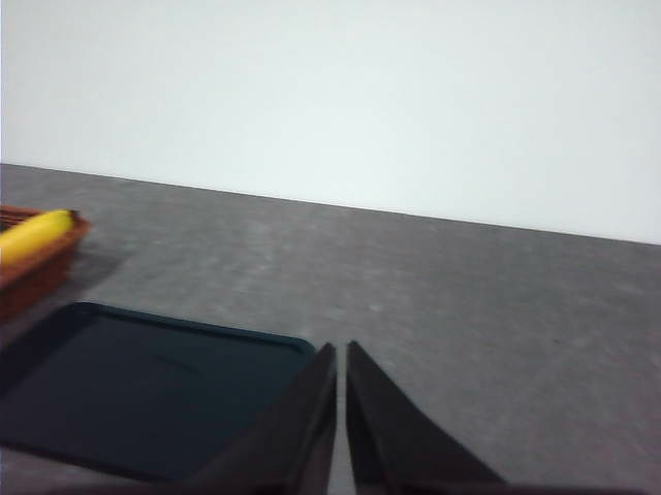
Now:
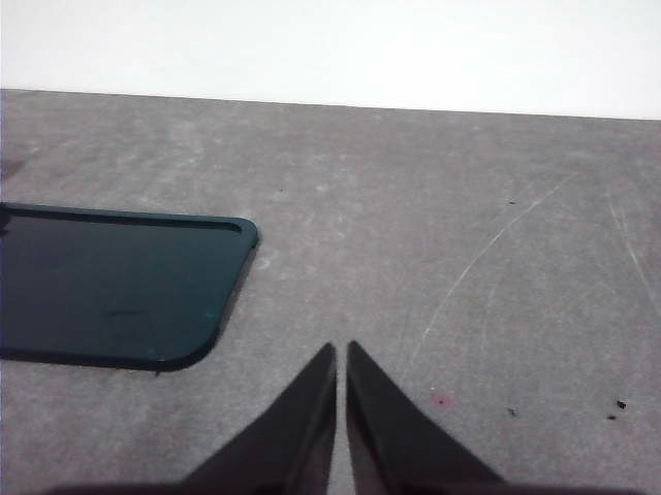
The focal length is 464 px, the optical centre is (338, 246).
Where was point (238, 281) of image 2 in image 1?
hidden
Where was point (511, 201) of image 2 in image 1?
[555, 339]
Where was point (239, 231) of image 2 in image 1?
[297, 352]
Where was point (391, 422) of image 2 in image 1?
on the gripper
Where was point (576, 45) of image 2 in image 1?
[630, 178]
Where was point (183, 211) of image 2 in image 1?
[253, 324]
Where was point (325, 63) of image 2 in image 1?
[388, 177]
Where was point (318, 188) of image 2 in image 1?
[373, 307]
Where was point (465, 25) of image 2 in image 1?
[520, 154]
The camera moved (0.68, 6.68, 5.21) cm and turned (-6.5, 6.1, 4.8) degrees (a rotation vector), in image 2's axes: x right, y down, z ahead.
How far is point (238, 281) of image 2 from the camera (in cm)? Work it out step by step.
In image 1: hidden, so can't triangulate
Estimated depth ≈ 33.5 cm
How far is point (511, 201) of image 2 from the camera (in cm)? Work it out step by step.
In image 1: (555, 339)
Lens distortion: small
Corrected for the turn = (555, 339) rotated by (6.5, -6.1, -4.8) degrees = (499, 267)
Shift in y = 267 - 201 = 66 px
Pixels from centre = 267 - 246 = 21 px
Depth = (focal length · move down - pixels from centre · move ahead) / shift = (464 · 6.68 - 21 · 5.21) / 66 = (3099.52 - 109.41) / 66 = 2990.11 / 66 = 45.3 cm
